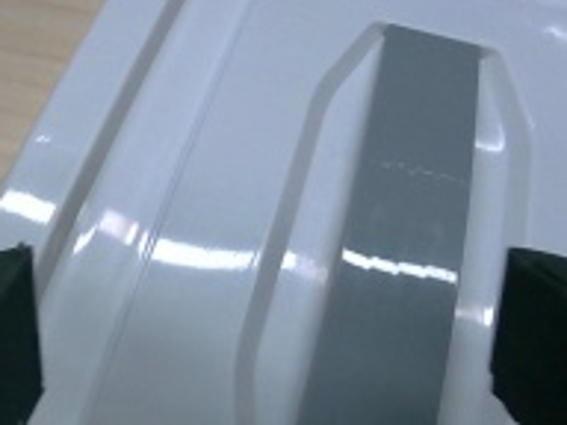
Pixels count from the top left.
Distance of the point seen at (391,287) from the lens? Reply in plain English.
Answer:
From where the picture was taken, the point seen at (391,287) is about 0.147 m away.
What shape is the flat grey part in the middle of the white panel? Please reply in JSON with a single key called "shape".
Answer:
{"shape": "long rectangular strip"}
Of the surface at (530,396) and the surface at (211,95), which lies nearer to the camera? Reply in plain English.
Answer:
Between the surface at (530,396) and the surface at (211,95), the lens is nearest to the surface at (530,396).
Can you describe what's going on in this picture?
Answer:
A close-up shows a glossy white object with long grooves and a flat grey strip set in a recessed area, with bright light reflecting across it. Dark gripper fingers poke in from the left and right edges, and a bit of light wood-coloured surface shows in the top left corner.
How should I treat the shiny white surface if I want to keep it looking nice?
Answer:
Touch it gently with soft, clean fingertips, since a glossy finish like this can show scratches and smudges.
